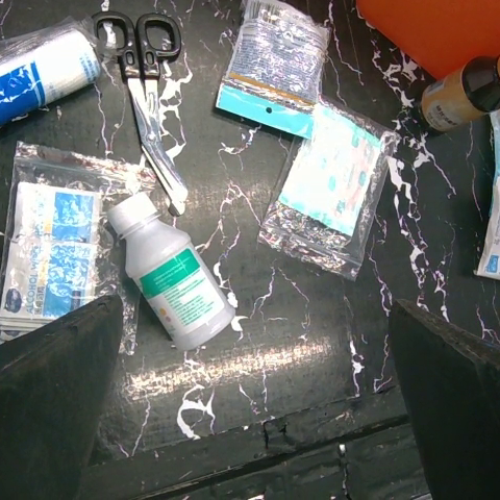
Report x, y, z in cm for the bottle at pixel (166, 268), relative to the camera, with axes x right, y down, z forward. (-5.7, 0.8, 27.1)
